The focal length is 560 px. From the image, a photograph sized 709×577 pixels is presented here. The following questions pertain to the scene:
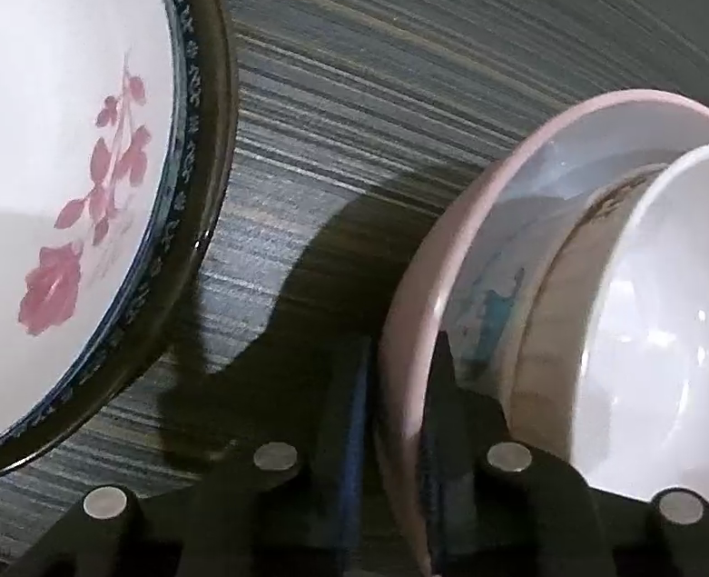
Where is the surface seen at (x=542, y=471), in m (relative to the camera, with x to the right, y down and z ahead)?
(0.027, 0.028, 0.077)

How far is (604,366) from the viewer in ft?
0.516

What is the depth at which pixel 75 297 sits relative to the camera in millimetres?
125

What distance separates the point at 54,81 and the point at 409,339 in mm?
111

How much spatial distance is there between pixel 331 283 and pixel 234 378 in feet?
0.130

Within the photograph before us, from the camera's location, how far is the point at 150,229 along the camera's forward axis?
0.406 feet

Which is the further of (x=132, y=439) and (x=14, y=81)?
(x=132, y=439)

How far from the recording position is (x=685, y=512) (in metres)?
0.067

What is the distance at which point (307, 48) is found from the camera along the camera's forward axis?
16.3 cm

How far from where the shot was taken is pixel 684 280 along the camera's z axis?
0.151 metres

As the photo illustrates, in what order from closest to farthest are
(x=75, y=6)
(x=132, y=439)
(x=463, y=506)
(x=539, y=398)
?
(x=463, y=506) → (x=539, y=398) → (x=75, y=6) → (x=132, y=439)

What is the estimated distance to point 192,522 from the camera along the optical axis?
0.069m

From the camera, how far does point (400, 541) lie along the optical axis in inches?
6.73

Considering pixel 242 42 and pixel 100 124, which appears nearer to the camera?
pixel 100 124

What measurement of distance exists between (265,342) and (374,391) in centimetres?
5.3

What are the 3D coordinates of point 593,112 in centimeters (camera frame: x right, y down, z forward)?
(5.4, -3.9, 11.4)

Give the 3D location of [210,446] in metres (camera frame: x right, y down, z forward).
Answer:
(-0.041, 0.045, 0.152)

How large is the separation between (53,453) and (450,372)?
0.370ft

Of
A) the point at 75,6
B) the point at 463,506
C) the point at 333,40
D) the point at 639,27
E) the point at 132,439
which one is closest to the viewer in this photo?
the point at 463,506

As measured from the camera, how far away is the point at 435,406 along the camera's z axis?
94 millimetres

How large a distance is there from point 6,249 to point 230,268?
0.206 ft

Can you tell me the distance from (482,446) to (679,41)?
0.802ft
